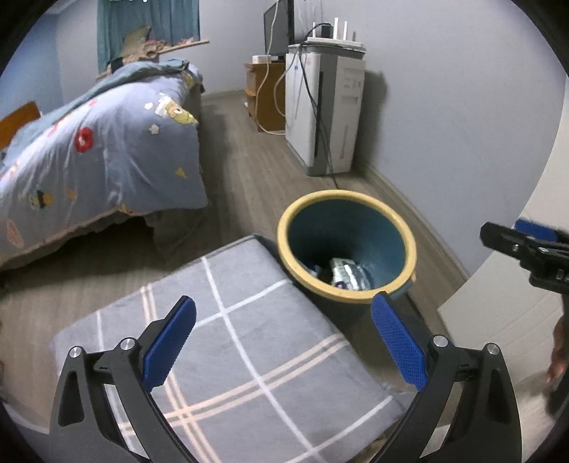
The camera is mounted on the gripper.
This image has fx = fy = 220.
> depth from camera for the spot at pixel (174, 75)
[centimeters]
67.0 cm
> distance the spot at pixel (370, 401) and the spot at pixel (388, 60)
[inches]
40.1 in
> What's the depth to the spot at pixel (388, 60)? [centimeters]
57.8 cm
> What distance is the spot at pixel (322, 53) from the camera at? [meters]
0.592 m
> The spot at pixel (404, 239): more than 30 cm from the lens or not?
yes
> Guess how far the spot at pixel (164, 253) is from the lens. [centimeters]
66.5 cm
